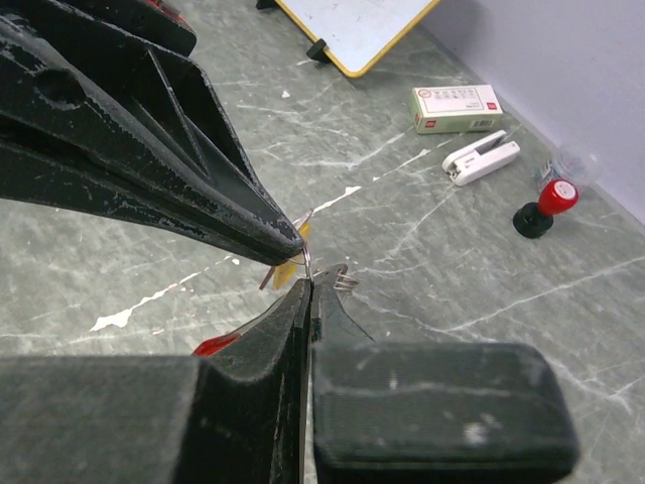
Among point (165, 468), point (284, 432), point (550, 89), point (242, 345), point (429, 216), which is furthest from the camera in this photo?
point (550, 89)

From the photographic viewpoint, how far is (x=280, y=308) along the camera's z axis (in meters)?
0.113

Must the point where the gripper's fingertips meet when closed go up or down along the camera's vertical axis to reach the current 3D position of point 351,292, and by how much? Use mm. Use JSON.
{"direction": "down", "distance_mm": 39}

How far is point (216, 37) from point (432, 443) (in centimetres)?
67.0

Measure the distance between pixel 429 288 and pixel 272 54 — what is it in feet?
1.345

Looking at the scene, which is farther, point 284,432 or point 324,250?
point 324,250

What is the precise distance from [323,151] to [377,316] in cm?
22.2

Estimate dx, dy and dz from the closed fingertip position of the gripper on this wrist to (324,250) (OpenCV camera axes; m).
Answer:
(-0.004, -0.004, 0.294)

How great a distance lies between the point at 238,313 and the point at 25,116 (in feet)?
1.082

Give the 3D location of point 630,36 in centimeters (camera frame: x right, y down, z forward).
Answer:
(33.6, -22.6, 43.9)

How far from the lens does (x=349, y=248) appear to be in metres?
0.448

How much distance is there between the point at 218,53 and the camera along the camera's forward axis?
575 millimetres

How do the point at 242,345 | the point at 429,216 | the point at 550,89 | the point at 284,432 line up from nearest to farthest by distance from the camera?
the point at 284,432
the point at 242,345
the point at 429,216
the point at 550,89

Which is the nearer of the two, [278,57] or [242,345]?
[242,345]

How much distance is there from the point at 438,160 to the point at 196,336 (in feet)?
1.195

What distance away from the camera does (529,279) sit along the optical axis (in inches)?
17.82

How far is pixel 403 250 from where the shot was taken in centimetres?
45.4

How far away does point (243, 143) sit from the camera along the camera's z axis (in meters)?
0.503

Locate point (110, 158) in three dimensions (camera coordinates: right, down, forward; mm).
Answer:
(-56, -20, 100)

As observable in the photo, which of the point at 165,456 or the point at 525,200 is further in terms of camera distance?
the point at 525,200

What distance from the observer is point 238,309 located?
403 millimetres

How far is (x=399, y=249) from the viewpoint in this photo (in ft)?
1.490

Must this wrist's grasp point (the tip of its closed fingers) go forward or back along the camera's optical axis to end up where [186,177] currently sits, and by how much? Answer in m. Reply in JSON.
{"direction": "back", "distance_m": 0.040}

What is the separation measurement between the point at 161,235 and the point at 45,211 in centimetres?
13.2

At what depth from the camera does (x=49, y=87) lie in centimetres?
8.8

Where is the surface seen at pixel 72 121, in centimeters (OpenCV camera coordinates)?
(-6.1, -2.8, 9.3)

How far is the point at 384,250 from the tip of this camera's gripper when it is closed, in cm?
30.9
